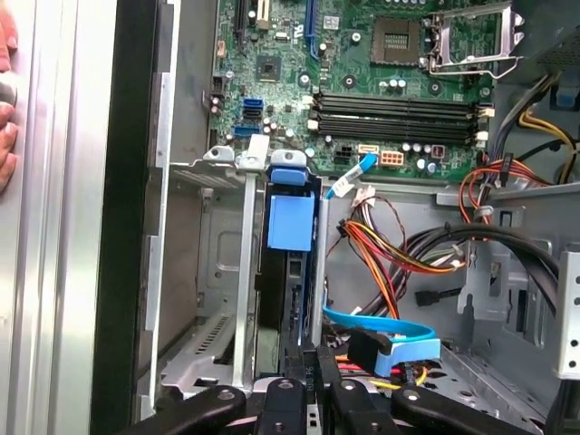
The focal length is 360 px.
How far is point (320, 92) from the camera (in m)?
0.305
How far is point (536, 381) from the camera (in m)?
0.238
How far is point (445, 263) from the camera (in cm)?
31.4
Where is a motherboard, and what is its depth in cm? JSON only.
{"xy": [324, 76], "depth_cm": 31.9}
